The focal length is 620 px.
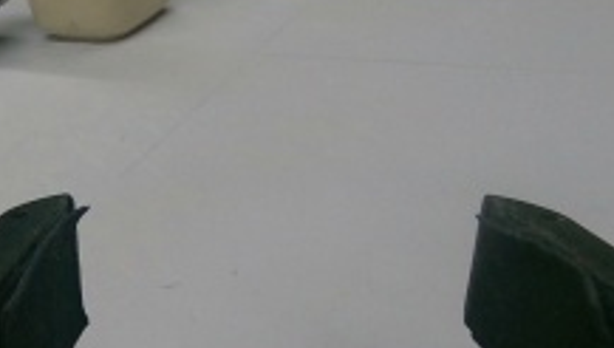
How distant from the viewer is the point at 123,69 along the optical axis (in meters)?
0.362

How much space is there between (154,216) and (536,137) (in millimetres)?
155

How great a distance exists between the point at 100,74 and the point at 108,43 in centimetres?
5.2

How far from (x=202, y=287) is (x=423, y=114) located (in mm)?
137

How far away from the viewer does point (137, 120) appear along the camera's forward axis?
0.994ft

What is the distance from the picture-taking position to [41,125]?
30.6 centimetres

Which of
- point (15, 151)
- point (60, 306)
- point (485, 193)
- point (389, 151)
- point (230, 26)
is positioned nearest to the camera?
point (60, 306)

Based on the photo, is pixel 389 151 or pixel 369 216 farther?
pixel 389 151

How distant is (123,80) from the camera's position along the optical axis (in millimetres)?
346

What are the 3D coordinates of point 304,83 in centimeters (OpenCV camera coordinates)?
(-0.3, -4.6, 32.2)

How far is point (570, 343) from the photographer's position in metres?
0.081

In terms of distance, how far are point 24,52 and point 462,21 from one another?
28.1cm

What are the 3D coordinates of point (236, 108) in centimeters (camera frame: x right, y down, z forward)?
(-3.6, -3.2, 30.4)

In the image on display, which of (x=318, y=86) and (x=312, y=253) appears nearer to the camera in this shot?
(x=312, y=253)

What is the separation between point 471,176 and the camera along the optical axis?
0.241 meters

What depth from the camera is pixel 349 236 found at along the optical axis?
8.46 inches

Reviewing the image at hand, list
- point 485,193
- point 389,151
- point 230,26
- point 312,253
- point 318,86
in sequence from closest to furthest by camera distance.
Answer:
point 312,253, point 485,193, point 389,151, point 318,86, point 230,26

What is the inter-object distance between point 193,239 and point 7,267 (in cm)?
14.8

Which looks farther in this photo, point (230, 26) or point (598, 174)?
point (230, 26)

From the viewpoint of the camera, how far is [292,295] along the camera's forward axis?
0.627 ft

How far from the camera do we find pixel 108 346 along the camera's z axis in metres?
0.177

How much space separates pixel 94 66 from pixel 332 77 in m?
0.150

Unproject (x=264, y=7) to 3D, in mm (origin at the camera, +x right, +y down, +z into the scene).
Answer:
(-31, -114, 431)
